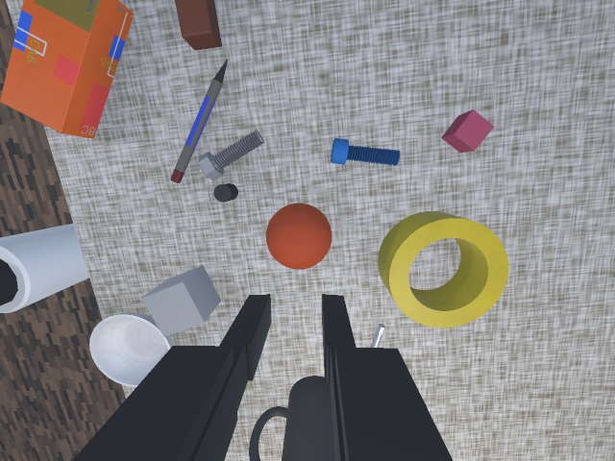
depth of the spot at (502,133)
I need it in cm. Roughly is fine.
26 centimeters
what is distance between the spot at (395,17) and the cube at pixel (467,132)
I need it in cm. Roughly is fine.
13 centimeters
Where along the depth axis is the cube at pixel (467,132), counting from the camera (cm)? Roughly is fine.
24 centimeters
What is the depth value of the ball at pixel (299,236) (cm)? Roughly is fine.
23 centimeters
